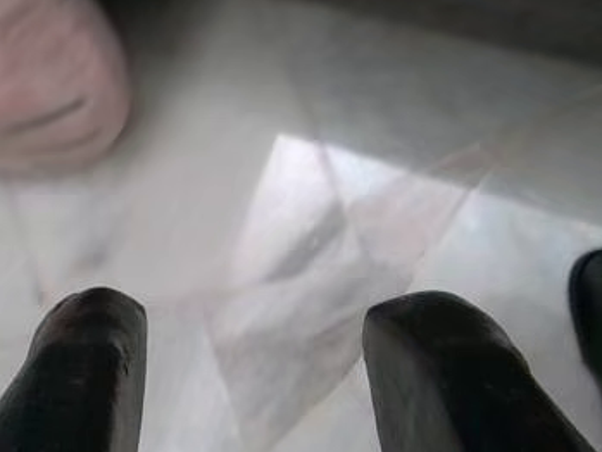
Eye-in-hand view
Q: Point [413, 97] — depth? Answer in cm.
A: 63.7 cm.
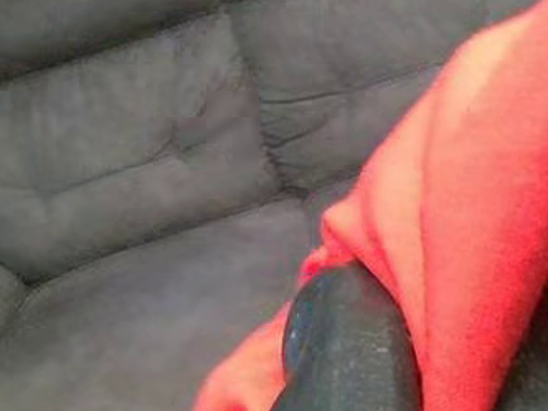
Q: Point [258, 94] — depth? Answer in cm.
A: 108.3 cm.
